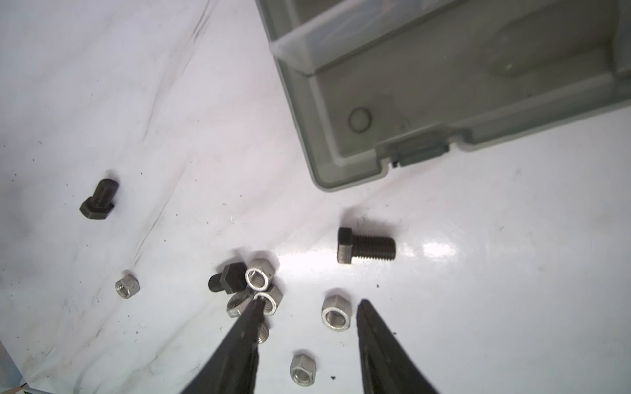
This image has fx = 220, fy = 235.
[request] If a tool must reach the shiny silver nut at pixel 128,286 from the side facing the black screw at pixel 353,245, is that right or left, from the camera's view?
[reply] right
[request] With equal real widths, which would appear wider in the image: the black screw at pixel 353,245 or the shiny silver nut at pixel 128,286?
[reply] the black screw
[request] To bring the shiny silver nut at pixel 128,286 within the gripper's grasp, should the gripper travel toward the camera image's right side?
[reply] no
